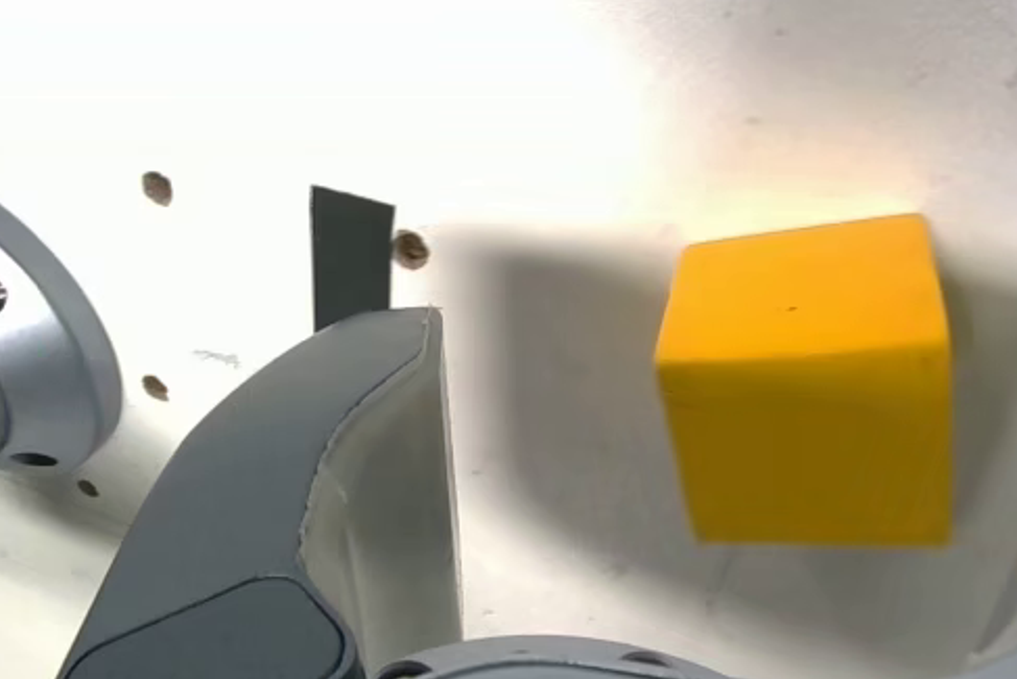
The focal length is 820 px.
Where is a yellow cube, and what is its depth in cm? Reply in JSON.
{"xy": [802, 347], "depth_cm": 12.0}
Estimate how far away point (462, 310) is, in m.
0.183
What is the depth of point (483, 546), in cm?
22.8
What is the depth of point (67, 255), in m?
0.217
